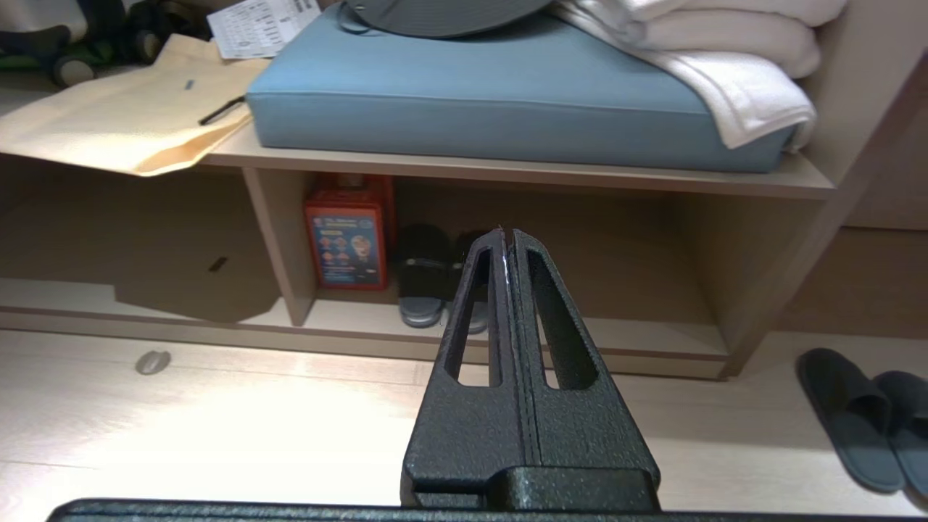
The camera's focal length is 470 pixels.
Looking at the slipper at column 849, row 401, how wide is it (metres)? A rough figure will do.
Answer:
0.11 m
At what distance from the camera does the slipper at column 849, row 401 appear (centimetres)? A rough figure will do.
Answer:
81 cm
